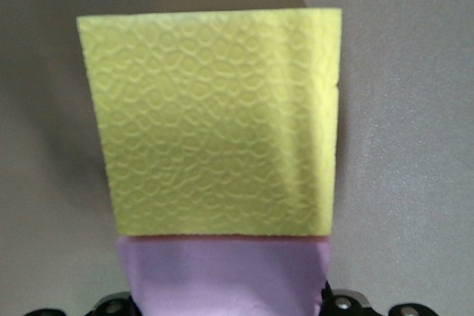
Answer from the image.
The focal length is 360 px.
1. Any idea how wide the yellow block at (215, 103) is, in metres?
Around 0.060 meters across.
